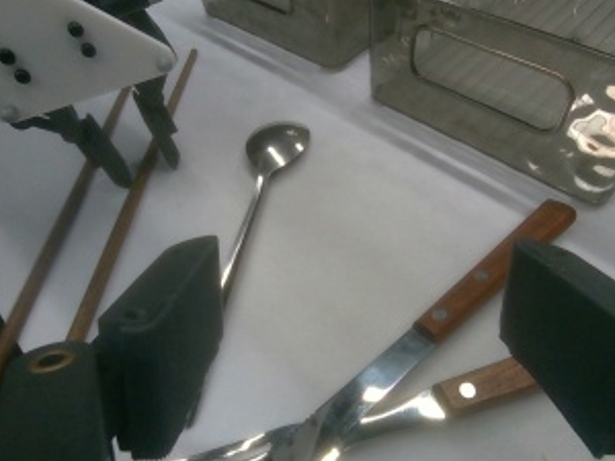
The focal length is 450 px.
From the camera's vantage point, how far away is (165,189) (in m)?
0.257

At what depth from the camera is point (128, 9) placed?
0.623 feet

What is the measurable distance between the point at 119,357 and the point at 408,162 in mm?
210

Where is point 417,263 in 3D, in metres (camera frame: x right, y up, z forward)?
(0.052, -0.016, 0.210)

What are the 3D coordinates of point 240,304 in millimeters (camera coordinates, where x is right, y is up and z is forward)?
(-31, -34, 208)

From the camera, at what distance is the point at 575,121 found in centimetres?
19.2

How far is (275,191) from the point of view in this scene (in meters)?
0.247

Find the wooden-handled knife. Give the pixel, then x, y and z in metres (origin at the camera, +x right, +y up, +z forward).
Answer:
(462, 304), at (0.064, -0.031, 0.183)

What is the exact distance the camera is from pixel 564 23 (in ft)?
1.015

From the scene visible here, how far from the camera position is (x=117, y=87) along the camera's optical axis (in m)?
0.174

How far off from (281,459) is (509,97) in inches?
9.15

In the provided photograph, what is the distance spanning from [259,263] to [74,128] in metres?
0.117

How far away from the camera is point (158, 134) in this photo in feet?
0.812

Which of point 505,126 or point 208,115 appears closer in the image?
point 505,126

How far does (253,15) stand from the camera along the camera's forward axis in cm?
32.6

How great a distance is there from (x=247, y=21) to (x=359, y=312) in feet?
0.812

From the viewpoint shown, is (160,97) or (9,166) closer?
(160,97)

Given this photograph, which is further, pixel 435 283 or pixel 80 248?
pixel 80 248
